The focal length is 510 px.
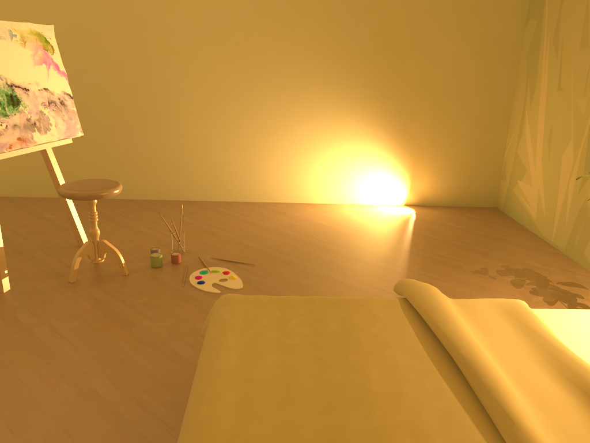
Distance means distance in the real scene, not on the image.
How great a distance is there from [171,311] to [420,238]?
207cm

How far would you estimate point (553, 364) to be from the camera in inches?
60.7

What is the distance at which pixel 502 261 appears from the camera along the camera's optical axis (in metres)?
3.53

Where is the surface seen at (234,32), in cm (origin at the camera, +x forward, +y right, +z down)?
(430, -51, -159)

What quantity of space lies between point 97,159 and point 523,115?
375 cm

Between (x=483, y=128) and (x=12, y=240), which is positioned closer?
(x=12, y=240)

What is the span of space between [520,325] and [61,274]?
2.55 m

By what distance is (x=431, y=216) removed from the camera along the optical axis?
4517 mm

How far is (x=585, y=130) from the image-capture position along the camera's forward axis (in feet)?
11.5

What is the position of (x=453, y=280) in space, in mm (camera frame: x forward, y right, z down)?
(3195, 989, 369)

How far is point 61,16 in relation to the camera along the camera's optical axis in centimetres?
421

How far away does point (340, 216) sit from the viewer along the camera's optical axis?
4.42 meters

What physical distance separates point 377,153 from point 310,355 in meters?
3.32

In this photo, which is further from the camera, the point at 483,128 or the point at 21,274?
the point at 483,128

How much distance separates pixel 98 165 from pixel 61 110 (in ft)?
4.32

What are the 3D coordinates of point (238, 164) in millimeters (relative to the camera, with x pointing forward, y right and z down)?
(4642, -516, -521)

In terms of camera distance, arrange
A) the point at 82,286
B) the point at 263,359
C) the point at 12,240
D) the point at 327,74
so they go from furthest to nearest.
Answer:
the point at 327,74 → the point at 12,240 → the point at 82,286 → the point at 263,359

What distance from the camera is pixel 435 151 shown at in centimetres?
467

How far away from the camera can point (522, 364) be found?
157 cm

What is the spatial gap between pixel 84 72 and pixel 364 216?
2687mm

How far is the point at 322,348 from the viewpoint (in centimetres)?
161

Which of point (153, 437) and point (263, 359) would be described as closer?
point (263, 359)

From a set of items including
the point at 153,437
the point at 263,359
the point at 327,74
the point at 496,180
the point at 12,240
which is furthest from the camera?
the point at 496,180
